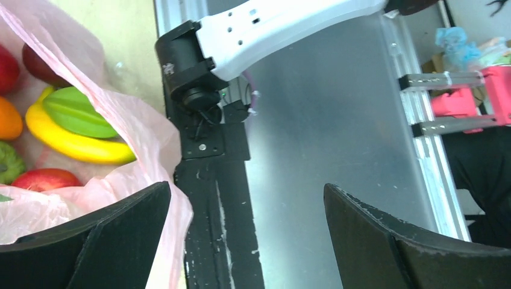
Prompt: Is the small yellow plastic banana located right or left of the gripper in the camera view?
Response: left

Prompt: Which side should the gripper move toward to increase its distance from the orange fruit at pixel (11,123)?
Response: right

Prompt: Using the wrist camera's axes, express the position of the orange fruit at pixel (11,123) relative to the red fruit at pixel (41,180) as left/right, up/down and forward/back distances. I need it in cm.
Response: 4.6 to the left / 6.7 up / 1.2 forward

Prompt: Picture the gripper moving 30 centimetres forward the way it points: would its fingertips end up short of the small yellow plastic banana? Answer yes or no.
Response: No

